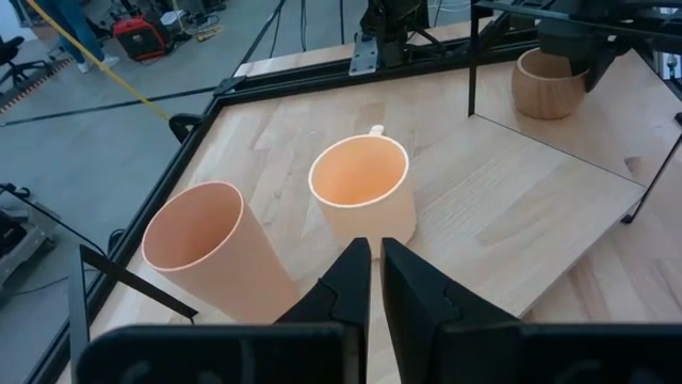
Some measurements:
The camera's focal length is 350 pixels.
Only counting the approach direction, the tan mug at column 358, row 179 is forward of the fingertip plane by 22.8 centimetres.
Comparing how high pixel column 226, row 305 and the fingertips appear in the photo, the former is lower.
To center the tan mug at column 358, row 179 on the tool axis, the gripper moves 0.3 centimetres to the right and 4.6 centimetres down.
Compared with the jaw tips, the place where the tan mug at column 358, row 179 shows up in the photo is higher.
